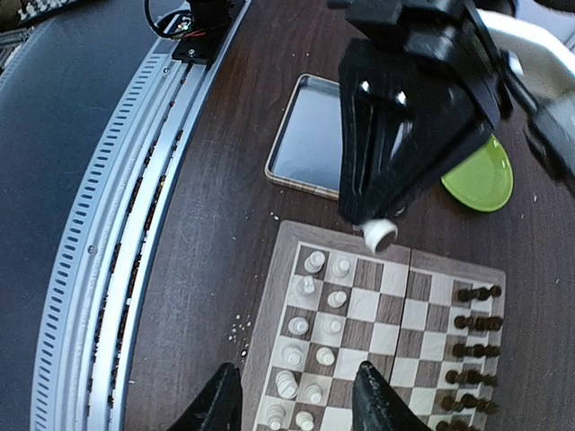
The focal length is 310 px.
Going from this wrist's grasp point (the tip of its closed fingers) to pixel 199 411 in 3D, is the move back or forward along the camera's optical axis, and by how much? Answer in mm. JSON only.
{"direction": "back", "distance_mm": 30}

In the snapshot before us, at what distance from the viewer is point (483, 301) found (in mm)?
295

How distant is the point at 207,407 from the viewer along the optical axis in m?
0.064

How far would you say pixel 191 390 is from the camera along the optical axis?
0.875 feet

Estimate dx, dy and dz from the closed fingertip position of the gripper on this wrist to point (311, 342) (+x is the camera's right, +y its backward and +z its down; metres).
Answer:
(0.016, -0.180, 0.068)

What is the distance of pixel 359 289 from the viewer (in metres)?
0.293

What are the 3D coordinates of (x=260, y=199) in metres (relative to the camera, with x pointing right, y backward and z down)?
(-0.036, -0.343, -0.015)

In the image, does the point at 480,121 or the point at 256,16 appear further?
the point at 256,16

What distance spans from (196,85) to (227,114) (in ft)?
0.241

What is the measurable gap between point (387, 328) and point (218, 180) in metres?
0.245

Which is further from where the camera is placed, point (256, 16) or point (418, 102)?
point (256, 16)

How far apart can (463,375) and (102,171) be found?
0.490 metres

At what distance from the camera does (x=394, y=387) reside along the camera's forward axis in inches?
10.26

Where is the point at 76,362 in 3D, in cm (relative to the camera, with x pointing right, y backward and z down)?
(-24.2, -25.5, 16.7)

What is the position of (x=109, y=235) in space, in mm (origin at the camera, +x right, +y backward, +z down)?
(-212, -310, 26)

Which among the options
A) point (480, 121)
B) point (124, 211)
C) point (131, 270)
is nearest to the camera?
point (480, 121)

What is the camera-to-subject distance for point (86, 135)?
0.350m

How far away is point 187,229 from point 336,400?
0.238 m

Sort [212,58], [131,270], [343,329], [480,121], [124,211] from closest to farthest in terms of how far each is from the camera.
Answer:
[480,121] → [343,329] → [131,270] → [124,211] → [212,58]

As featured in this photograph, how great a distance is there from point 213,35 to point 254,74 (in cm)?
11.0

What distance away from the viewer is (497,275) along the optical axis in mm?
311

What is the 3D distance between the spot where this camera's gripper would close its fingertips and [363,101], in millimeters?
120

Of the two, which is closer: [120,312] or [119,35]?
[120,312]

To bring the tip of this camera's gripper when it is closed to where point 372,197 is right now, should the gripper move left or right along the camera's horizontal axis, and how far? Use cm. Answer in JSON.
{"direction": "right", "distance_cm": 3.4}

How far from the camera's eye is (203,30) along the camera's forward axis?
1.355ft

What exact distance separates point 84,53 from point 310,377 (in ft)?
1.983

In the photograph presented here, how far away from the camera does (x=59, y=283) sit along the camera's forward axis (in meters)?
0.282
